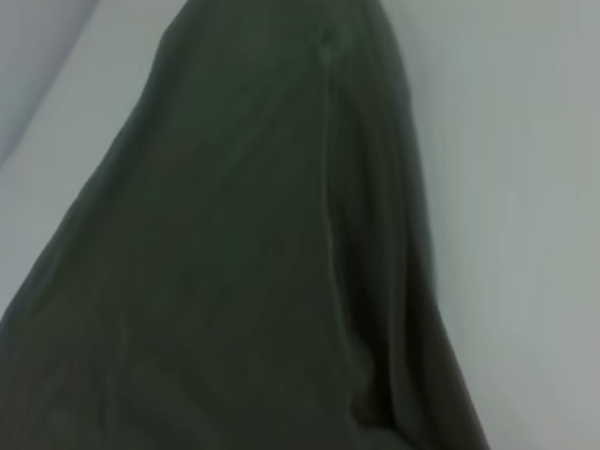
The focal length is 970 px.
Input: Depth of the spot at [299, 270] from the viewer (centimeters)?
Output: 38.9
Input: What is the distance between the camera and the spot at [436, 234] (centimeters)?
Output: 32.0
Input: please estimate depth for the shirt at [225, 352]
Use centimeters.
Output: 41.8
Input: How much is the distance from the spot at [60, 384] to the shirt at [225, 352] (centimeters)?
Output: 21.0
